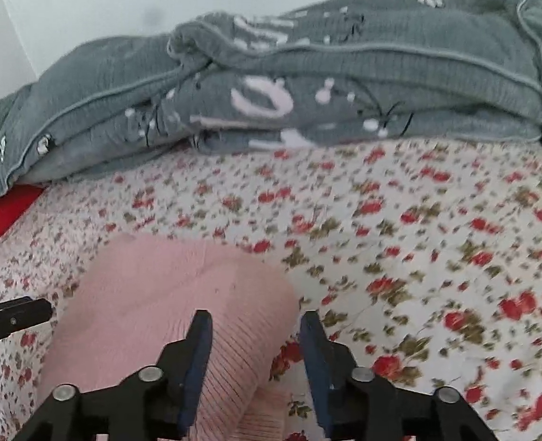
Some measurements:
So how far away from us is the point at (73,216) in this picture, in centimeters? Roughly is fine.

50 centimeters.

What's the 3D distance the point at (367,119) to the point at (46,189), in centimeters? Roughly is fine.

89 centimeters.

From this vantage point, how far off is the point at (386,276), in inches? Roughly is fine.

9 inches.

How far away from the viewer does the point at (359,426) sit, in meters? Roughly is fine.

0.06 meters.

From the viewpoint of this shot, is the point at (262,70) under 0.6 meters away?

Yes.

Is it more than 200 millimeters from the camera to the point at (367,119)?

Yes.

